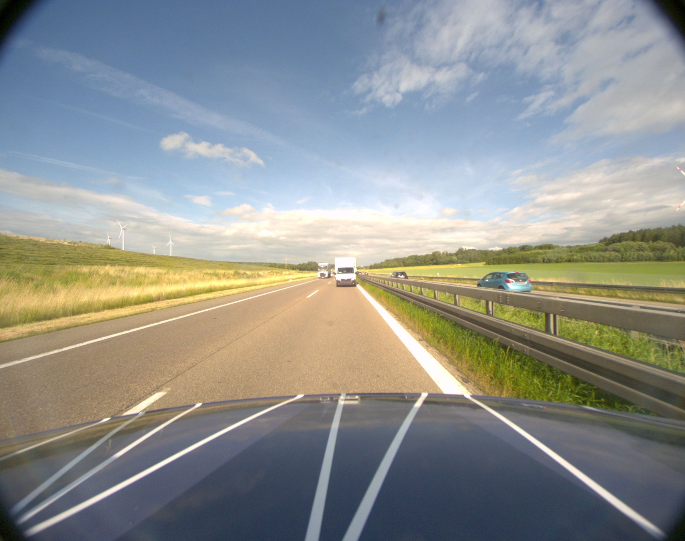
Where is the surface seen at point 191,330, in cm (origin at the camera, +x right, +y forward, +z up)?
(-468, 740, -176)

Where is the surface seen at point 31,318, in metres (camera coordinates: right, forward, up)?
(-12.40, 9.54, -1.80)

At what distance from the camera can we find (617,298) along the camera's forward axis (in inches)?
547

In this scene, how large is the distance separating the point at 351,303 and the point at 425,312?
6.25 m

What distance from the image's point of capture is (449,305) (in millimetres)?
7813

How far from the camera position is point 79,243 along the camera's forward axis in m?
68.3

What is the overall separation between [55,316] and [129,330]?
5794mm

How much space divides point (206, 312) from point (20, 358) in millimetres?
5847

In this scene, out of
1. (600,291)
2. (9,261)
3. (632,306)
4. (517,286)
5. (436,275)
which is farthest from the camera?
(436,275)

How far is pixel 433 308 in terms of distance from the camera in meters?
6.02

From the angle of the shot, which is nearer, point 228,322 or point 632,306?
point 228,322

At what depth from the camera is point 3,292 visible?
48.9 ft

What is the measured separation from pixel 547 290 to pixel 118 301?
75.1 feet

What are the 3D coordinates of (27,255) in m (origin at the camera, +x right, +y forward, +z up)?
(-44.13, 33.60, 2.47)

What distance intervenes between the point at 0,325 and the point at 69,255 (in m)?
47.8

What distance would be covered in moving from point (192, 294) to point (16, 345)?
13189 mm

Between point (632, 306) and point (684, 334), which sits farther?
point (632, 306)

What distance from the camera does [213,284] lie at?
23.6 metres

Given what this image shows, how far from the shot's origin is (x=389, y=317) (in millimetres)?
8682

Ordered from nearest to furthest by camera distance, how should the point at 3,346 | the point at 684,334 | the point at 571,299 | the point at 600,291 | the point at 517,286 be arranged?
the point at 684,334 < the point at 3,346 < the point at 571,299 < the point at 517,286 < the point at 600,291

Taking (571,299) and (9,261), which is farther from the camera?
(9,261)

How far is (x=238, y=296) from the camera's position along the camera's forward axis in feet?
61.2

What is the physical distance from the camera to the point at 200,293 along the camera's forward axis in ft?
66.9
